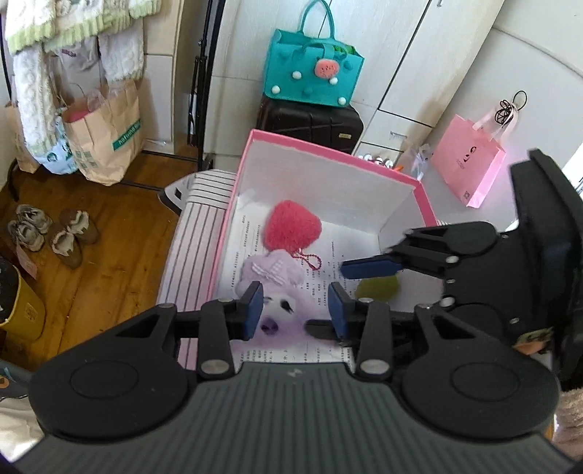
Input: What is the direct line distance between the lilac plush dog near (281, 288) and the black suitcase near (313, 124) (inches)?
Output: It comes to 27.9 in.
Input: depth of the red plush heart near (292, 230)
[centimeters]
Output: The red plush heart near (292, 230) sits about 29.4 cm away.
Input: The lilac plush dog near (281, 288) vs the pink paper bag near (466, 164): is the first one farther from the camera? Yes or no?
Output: no
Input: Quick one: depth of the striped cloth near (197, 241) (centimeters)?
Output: I'd say 29.0 cm.
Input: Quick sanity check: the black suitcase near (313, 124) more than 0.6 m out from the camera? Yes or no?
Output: yes
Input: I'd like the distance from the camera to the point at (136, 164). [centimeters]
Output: Its depth is about 114.4 cm.
